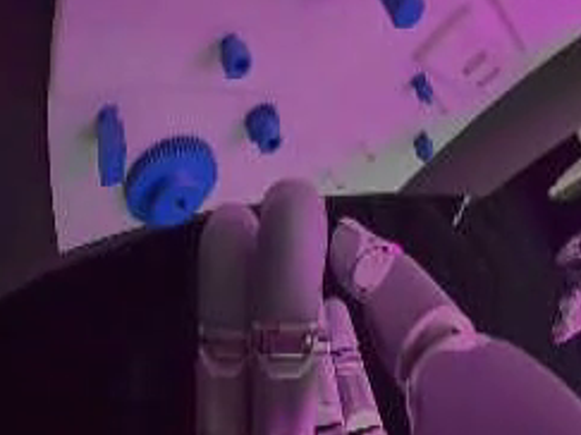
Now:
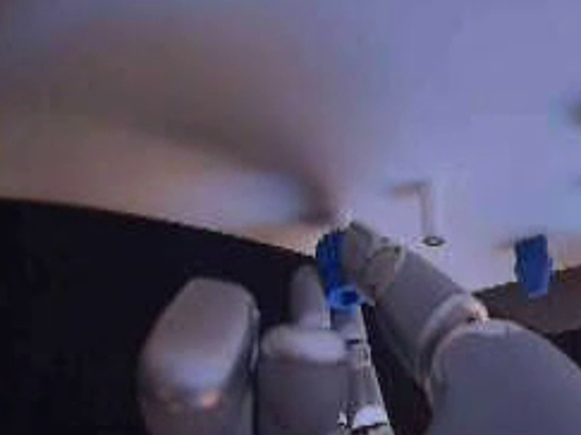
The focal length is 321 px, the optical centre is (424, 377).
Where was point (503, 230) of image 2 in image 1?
[403, 140]
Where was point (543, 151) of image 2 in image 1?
[400, 105]
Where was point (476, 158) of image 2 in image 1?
[377, 122]
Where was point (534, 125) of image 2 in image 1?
[391, 101]
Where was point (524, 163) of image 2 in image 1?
[395, 112]
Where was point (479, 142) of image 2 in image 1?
[375, 117]
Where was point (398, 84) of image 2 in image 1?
[344, 117]
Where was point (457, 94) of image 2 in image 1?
[362, 109]
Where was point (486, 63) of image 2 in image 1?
[367, 98]
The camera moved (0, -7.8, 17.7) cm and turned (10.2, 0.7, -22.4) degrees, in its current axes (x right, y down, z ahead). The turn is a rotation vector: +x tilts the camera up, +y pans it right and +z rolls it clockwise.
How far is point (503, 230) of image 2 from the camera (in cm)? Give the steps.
In image 1: (403, 140)
Lens distortion: too large to triangulate
Estimated depth ≈ 15.7 cm
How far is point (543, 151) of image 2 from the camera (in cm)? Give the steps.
In image 1: (400, 105)
Lens distortion: too large to triangulate
Estimated depth ≈ 9.5 cm
